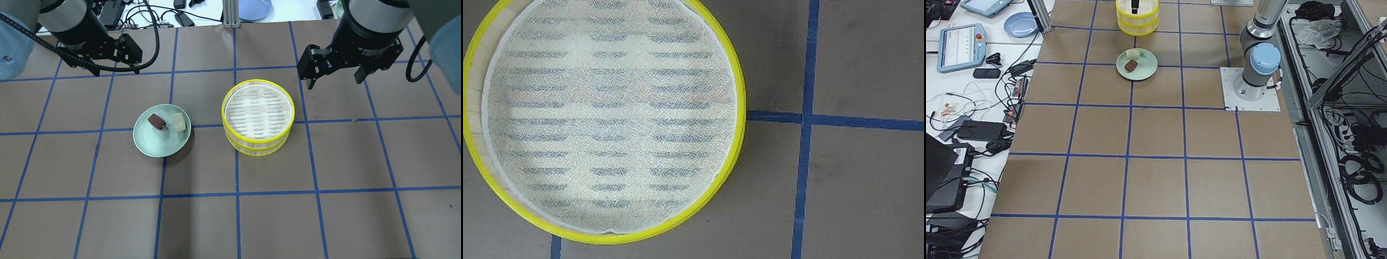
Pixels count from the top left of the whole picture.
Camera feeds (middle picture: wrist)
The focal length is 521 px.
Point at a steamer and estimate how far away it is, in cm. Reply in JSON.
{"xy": [599, 238], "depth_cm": 42.7}
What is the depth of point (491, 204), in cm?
52.7
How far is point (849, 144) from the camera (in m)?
0.53
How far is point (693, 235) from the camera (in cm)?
53.2
